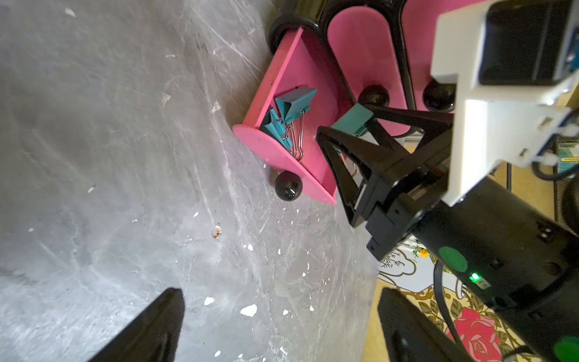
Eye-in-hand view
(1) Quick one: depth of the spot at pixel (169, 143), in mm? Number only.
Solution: 166
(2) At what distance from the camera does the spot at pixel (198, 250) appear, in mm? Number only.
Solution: 197
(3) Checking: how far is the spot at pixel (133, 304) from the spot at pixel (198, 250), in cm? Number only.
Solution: 5.5
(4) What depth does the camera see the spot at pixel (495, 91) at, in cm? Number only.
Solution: 10.0
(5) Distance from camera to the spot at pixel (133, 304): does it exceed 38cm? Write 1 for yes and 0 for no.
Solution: 0
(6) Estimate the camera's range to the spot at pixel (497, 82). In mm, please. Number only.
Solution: 99
